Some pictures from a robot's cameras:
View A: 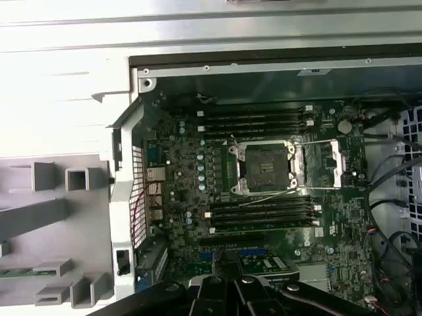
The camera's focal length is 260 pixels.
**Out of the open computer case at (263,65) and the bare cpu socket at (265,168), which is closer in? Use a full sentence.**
Weighing the open computer case at (263,65) against the bare cpu socket at (265,168) for camera distance, the nearer is the open computer case.

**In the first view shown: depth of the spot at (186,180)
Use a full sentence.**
The distance from the camera to the spot at (186,180) is 14.2 in.

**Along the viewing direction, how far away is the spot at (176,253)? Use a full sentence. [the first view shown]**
The photo places the spot at (176,253) at a depth of 14.1 in.

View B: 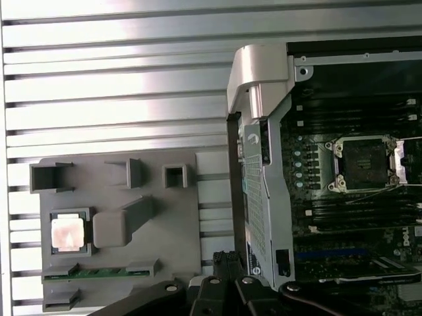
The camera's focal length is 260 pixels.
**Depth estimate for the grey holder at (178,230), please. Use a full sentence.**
The distance between the lens and the grey holder at (178,230) is 14.1 in.

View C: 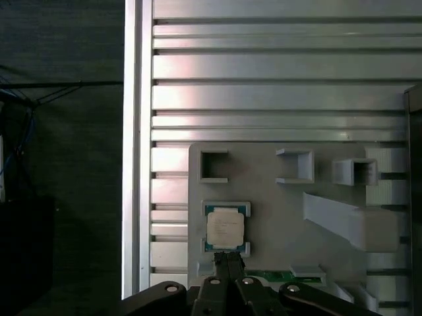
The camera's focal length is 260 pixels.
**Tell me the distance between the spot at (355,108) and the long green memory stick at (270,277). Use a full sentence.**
The spot at (355,108) and the long green memory stick at (270,277) sit about 9.1 in from each other.

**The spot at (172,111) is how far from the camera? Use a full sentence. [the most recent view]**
The camera sees the spot at (172,111) at a depth of 13.2 in.

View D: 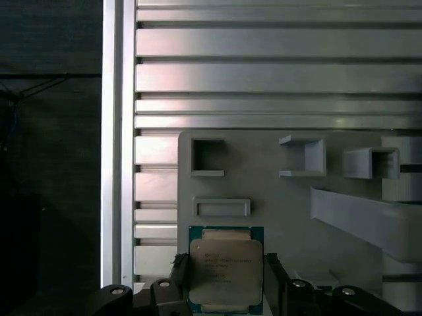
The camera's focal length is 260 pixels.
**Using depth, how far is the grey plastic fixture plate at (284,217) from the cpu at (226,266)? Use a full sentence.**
distance from the grey plastic fixture plate at (284,217) to the cpu at (226,266) is roughly 5.7 in

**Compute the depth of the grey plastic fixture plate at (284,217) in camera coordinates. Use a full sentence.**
From the lens, the grey plastic fixture plate at (284,217) is about 10.9 in away.

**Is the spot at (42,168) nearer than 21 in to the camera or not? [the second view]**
Yes

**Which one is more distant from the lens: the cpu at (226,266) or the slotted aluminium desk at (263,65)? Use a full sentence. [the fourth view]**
Comparing the slotted aluminium desk at (263,65) and the cpu at (226,266), the more distant object is the slotted aluminium desk.

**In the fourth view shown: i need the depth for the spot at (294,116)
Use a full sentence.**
The z-distance from the camera to the spot at (294,116) is 11.2 in.

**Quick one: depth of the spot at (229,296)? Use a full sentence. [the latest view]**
The z-distance from the camera to the spot at (229,296) is 5.9 in.

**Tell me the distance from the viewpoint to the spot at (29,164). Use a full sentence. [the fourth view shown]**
The distance from the camera to the spot at (29,164) is 44.2 in.

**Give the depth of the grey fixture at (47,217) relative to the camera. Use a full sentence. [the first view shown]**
The z-distance from the camera to the grey fixture at (47,217) is 13.0 in.

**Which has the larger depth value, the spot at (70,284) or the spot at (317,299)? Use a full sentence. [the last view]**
Ranking the spot at (70,284) and the spot at (317,299) by depth, the farther comes out as the spot at (70,284).

